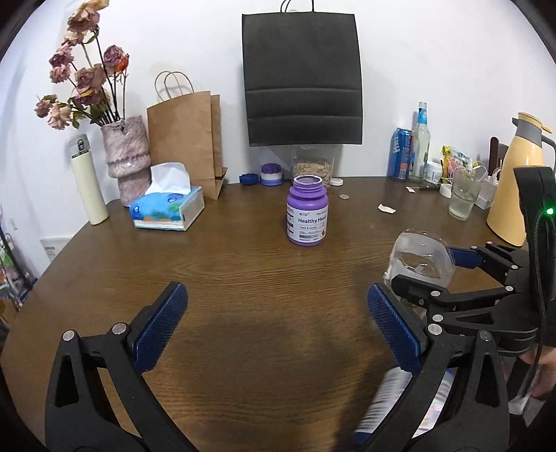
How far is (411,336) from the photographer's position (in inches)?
2.39

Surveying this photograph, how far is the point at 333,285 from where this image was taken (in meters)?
0.259

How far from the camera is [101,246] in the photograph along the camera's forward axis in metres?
0.334

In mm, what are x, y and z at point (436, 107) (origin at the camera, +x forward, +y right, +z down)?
(513, 561, -400)

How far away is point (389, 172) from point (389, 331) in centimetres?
67.5

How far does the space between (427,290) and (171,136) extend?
569 millimetres

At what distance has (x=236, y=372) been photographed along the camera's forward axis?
0.163 m

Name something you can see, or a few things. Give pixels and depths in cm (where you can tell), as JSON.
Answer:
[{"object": "tissue box", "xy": [167, 210], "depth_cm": 35.9}, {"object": "blue-lidded bottle", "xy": [383, 401]}, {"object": "purple open bottle", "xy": [307, 216], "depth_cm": 30.6}]

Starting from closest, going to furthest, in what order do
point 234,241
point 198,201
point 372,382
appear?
point 372,382 → point 234,241 → point 198,201

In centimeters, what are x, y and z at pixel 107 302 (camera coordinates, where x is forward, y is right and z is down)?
(21.9, -24.2, 11.7)

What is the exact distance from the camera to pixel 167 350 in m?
0.176

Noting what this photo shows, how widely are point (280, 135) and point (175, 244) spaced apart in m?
0.306

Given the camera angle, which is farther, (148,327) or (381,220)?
(381,220)

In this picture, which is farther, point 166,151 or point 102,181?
point 102,181

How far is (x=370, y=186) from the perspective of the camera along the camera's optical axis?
0.550m

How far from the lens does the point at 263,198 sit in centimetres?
49.9

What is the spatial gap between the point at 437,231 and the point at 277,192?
15.11 inches

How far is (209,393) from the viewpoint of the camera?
0.463ft
